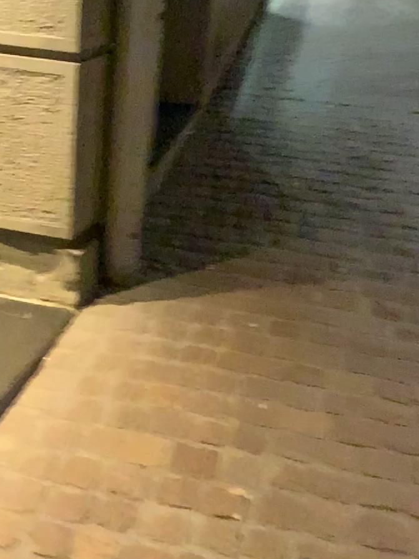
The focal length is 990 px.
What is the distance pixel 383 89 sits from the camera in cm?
492

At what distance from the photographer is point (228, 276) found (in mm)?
2932

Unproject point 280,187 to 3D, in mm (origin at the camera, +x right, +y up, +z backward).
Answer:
(251, 329, -3621)

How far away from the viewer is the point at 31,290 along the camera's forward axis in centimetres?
266

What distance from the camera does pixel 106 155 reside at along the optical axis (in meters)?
2.76

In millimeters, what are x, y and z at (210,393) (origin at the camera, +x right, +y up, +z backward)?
(1, -273, -2367)

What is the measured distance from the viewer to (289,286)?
115 inches

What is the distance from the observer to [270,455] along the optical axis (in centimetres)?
218

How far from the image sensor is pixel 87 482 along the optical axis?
202 cm

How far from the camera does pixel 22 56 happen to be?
2.47 metres

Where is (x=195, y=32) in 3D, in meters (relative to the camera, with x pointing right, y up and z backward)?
(-0.06, 1.10, -4.50)

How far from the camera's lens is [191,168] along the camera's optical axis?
12.1 feet
